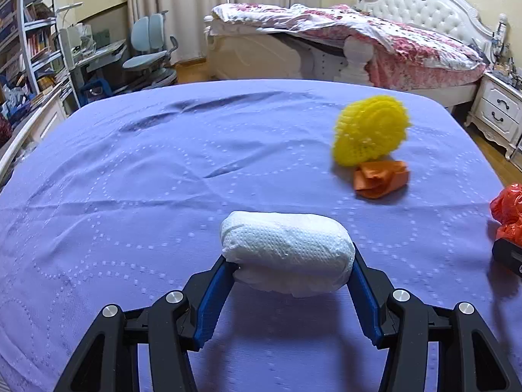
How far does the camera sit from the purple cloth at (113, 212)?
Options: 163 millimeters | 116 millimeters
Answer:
163 millimeters
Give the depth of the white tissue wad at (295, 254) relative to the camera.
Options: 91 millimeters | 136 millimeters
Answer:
91 millimeters
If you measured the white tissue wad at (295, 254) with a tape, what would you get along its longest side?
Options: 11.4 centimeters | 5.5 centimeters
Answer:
5.5 centimeters
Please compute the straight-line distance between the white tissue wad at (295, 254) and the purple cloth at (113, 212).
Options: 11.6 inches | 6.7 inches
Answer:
6.7 inches
